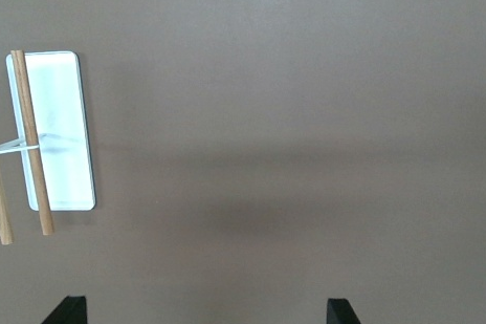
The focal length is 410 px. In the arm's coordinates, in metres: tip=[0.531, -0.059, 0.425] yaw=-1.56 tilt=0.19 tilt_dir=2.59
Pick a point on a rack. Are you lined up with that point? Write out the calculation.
Rack: at (30, 143)
Where the gripper would land: (258, 119)
Error right in the image ≈ -0.283 m
Error up in the image ≈ -0.011 m
Image right, in the arm's axes = (cos(yaw), sin(yaw)) = (cos(-1.56), sin(-1.56)) = (0.011, -1.000)
Image up, in the arm's axes = (-sin(yaw), cos(yaw)) = (1.000, 0.011)
Move = error right × image right + error up × image up = -0.283 × (0.011, -1.000) + (-0.011) × (1.000, 0.011) = (-0.014, 0.283) m
New position = tip + move = (0.531, -0.059) + (-0.014, 0.283) = (0.517, 0.224) m
Distance to move = √((-0.014)² + 0.283²) = 0.283 m
Lined up (within 0.02 m)? 0.283 ≥ 0.02, so no
